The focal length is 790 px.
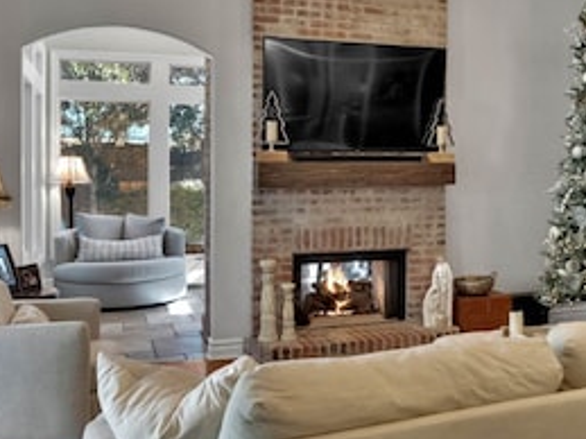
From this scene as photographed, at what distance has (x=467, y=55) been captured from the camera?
21.0ft

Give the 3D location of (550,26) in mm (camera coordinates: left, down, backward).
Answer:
(-2244, -1699, -6600)

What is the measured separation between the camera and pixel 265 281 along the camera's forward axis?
19.1ft

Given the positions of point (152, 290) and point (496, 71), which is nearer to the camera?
point (496, 71)

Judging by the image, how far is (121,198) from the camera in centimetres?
1013

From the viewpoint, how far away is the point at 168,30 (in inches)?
232

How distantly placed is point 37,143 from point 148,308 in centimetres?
202

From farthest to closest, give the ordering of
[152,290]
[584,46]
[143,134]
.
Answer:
1. [143,134]
2. [152,290]
3. [584,46]

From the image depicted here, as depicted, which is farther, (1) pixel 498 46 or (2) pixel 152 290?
(2) pixel 152 290

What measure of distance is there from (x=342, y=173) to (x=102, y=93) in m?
4.94

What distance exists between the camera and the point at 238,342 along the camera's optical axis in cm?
601

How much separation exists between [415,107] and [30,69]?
12.2 ft

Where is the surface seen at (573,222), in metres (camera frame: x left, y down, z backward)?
(-2.09, 0.03, -5.67)

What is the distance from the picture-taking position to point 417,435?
186cm

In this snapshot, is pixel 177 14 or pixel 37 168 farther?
pixel 37 168

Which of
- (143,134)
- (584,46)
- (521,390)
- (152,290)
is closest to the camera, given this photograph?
(521,390)

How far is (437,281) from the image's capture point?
601cm

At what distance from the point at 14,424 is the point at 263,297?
213cm

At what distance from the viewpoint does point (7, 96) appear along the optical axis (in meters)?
5.73

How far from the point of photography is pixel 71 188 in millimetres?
9582

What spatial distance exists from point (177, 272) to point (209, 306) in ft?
8.95

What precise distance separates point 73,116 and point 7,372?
637 centimetres

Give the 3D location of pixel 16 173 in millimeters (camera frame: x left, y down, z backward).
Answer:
(1803, -324, -5820)
